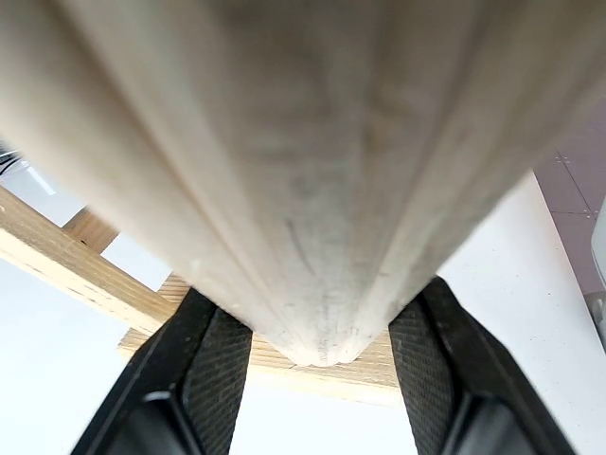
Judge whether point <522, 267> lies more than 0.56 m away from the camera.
No
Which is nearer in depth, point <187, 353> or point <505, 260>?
point <187, 353>
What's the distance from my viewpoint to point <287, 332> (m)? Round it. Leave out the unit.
0.08
